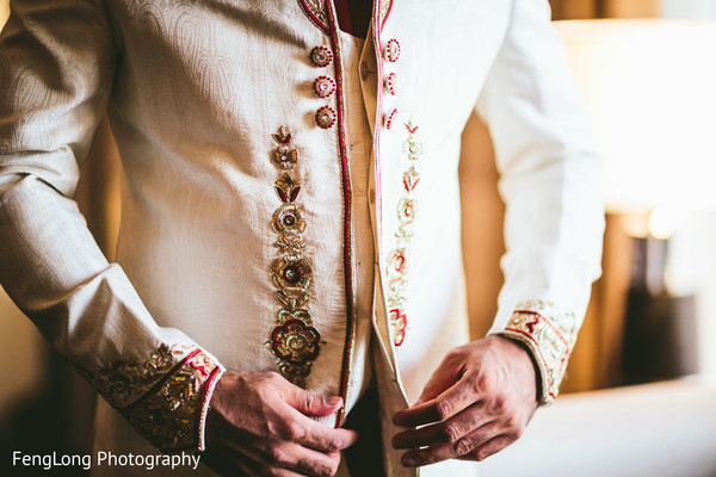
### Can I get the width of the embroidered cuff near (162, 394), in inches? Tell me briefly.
About 5.1 inches.

